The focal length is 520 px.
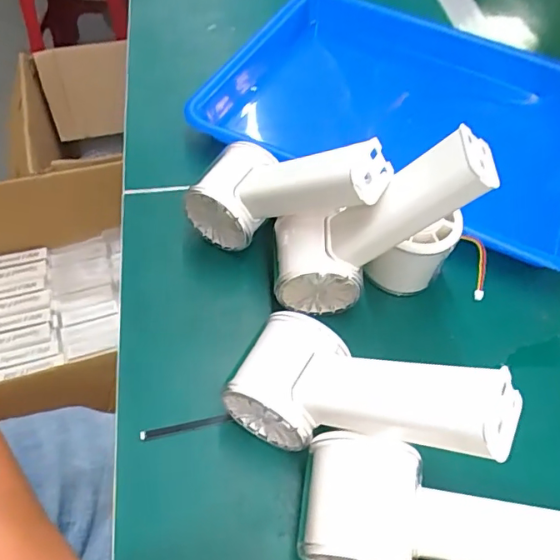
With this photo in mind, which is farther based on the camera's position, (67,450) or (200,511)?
(67,450)

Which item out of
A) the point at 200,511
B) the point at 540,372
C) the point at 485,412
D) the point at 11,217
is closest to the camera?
the point at 485,412

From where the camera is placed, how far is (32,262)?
36.03 inches

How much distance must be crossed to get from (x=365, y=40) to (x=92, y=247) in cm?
64.3

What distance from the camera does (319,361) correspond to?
27.6cm

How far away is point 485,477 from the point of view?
299mm

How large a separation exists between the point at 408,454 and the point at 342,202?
0.454ft

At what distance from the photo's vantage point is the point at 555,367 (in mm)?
344

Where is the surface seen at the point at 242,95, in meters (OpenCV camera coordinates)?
(-0.035, -0.168, 0.473)

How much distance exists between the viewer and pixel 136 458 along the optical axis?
0.985 feet

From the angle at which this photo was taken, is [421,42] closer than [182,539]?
No

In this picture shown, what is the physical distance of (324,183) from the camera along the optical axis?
0.29 meters

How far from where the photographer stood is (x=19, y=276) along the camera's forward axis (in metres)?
0.90

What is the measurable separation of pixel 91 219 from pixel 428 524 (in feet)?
2.52

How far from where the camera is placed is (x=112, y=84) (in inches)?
39.47

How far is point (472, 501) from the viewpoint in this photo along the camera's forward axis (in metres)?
0.26

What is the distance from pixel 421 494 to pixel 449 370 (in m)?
0.07

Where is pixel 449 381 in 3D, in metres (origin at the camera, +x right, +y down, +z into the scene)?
(0.073, 0.043, 0.222)

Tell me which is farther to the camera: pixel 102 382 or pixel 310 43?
pixel 102 382

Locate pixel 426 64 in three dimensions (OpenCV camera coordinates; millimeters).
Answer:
(141, -208, 501)

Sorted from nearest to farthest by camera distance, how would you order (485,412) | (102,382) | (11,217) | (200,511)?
(485,412)
(200,511)
(102,382)
(11,217)

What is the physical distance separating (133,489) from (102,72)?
0.91 m

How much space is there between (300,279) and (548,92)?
1.086 feet
